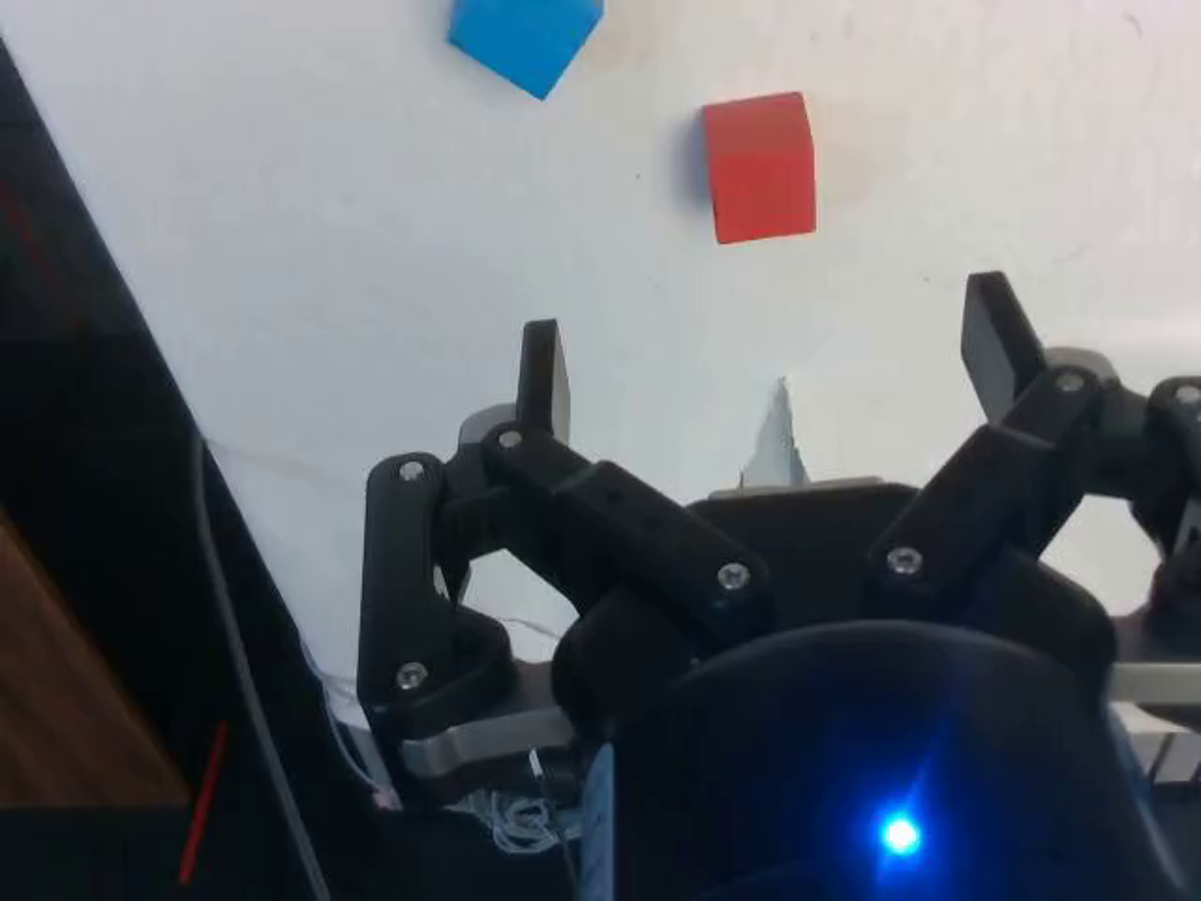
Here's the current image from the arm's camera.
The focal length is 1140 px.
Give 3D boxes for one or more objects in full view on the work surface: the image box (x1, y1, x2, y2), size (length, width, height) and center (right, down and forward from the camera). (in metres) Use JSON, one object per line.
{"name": "red cube", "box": [704, 92, 816, 244], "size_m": [0.049, 0.048, 0.053], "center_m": [0.077, -0.140, 0.560]}

